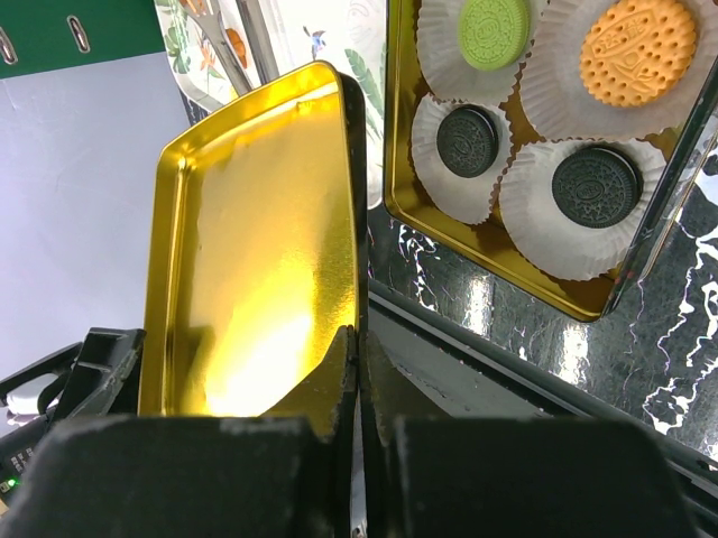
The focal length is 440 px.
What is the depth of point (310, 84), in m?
0.189
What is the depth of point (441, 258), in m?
0.389
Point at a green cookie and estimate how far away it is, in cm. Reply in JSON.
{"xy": [491, 25], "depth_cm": 24.9}
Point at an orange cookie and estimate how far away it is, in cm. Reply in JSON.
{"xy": [640, 47], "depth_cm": 19.7}
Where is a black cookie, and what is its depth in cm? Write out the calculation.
Location: (467, 139)
Endpoints: (452, 111), (482, 172)
Size in pixels = √((482 − 452)² + (172 − 111)²) = 68 px
True size ≈ 4.5 cm
Distance = focal length × true size ÷ size in pixels = 440 × 4.5 ÷ 68 = 29.1 cm
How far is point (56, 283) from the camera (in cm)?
70.8
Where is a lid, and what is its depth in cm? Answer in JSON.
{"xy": [258, 257], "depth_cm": 21.0}
